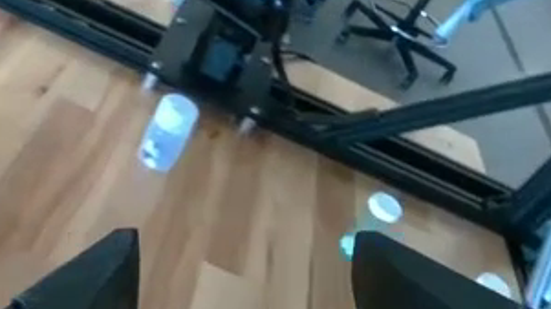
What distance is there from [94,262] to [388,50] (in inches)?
124.20

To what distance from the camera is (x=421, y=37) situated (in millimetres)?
3290

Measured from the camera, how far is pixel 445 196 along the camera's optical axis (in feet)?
2.150

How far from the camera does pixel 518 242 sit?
67.1 centimetres

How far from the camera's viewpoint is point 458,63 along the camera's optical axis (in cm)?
329.9

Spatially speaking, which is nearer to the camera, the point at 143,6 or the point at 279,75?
the point at 279,75

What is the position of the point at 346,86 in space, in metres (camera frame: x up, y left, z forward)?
(0.084, -0.086, 0.755)

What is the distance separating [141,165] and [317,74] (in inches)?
12.45

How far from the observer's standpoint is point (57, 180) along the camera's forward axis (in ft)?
1.452

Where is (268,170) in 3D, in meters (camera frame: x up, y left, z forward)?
(-0.016, 0.009, 0.572)

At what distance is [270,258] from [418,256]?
399 millimetres

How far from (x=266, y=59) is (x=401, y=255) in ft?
1.754

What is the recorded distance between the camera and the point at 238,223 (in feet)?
1.641

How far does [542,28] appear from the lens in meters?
4.306

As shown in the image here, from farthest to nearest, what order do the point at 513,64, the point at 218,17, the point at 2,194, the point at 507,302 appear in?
the point at 513,64, the point at 218,17, the point at 2,194, the point at 507,302

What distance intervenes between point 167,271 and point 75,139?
14.3cm

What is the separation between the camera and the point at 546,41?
13.380ft

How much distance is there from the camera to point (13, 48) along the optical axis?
0.532 m

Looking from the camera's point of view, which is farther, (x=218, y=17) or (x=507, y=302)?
(x=218, y=17)

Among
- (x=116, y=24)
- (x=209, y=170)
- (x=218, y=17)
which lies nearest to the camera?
(x=209, y=170)

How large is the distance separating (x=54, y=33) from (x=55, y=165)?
0.187 metres

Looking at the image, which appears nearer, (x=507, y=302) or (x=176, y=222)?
(x=507, y=302)

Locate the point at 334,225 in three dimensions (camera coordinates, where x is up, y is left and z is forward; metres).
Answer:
(-0.066, -0.052, 0.557)
